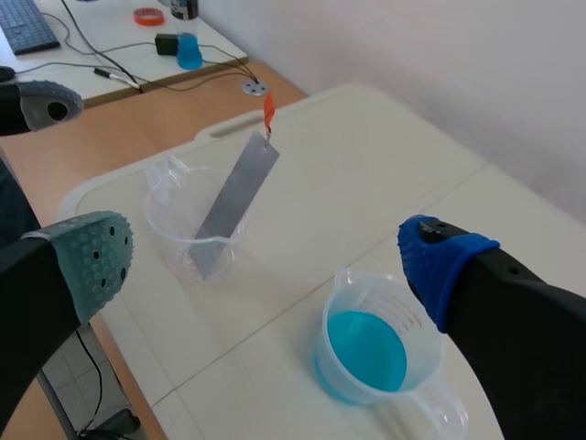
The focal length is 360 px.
**camera to the keyboard at (27, 26) longer than camera to pixel (165, 290)? Return a boolean.**
true

**quick check: pixel (438, 393) or the small blue bottle at (188, 50) closer to cam?**
pixel (438, 393)

**I'd like the distance from the camera to pixel (184, 150). Give it in centimetres. A rough figure will do. Just the number.**
47

